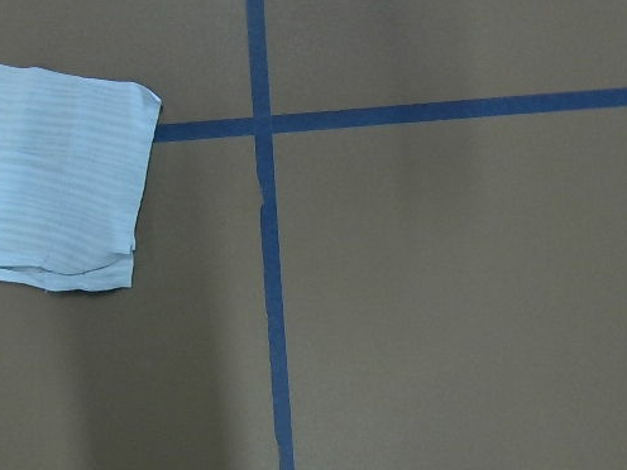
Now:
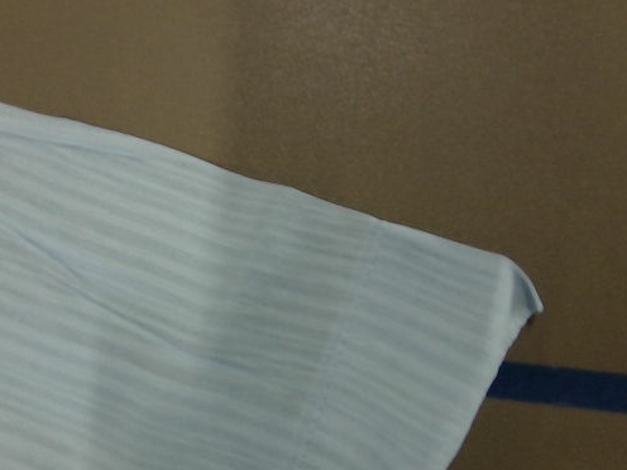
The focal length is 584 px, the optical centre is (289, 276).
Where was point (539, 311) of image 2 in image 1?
[161, 103]
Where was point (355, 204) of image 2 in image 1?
[71, 72]
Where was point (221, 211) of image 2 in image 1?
[13, 86]
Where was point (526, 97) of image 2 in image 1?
[138, 9]
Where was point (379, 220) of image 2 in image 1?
[82, 77]
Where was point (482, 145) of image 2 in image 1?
[122, 35]
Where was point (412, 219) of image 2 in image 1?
[98, 74]
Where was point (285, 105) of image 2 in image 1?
[32, 32]
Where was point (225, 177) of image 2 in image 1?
[12, 70]
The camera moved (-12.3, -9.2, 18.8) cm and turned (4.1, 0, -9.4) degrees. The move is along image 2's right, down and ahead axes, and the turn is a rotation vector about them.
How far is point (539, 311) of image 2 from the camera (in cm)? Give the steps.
Match in image 1: (161, 103)
Lens distortion: small
With the camera's turn undone = (161, 103) rotated by (-4.1, 0, 9.4) degrees = (190, 129)
Parallax in x = 190 - 539 = -349 px
Pixels from centre = 190 - 289 = -99 px
Depth = (focal length · move right - pixels from centre · move ahead) / parallax = (584 · (-12.3) - (-99) · 18.8) / (-349) = (-7183.2 - (-1861.2)) / (-349) = -5322 / (-349) = 15.2 cm
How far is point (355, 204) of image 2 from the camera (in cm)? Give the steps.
Match in image 1: (71, 72)
Lens distortion: small
With the camera's turn undone = (71, 72) rotated by (-4.1, 0, 9.4) degrees = (108, 86)
Parallax in x = 108 - 355 = -247 px
Pixels from centre = 108 - 289 = -181 px
Depth = (focal length · move right - pixels from centre · move ahead) / parallax = (584 · (-12.3) - (-181) · 18.8) / (-247) = (-7183.2 - (-3402.8)) / (-247) = -3780.4 / (-247) = 15.3 cm
